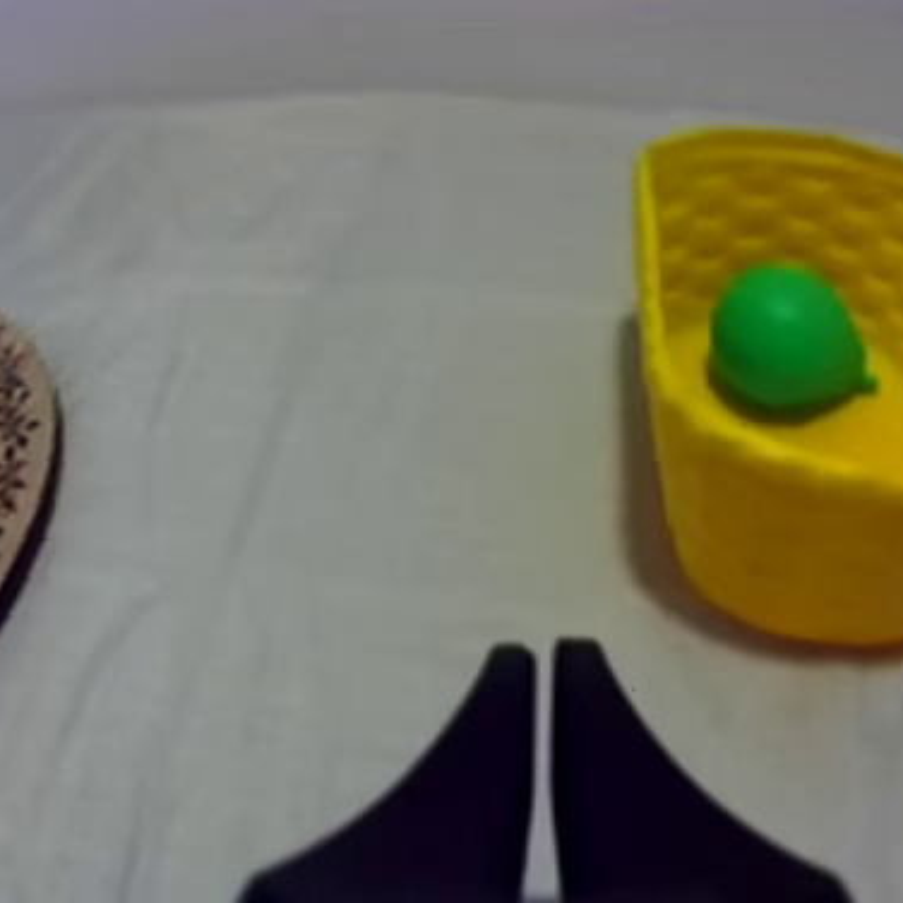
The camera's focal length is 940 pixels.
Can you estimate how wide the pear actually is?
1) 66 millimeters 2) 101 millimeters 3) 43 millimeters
1
